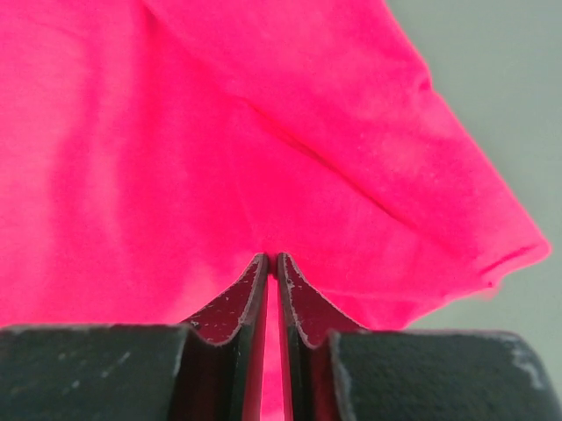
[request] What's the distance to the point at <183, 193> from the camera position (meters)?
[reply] Roughly 0.207 m
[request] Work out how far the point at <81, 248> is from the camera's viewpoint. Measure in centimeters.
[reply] Roughly 20.0 cm
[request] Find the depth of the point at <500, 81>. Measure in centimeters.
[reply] Roughly 23.9 cm
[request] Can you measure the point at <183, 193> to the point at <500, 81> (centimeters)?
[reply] Roughly 23.0 cm
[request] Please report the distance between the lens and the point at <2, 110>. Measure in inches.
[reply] Roughly 6.9 in
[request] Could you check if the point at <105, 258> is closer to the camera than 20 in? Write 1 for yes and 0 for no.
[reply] 1
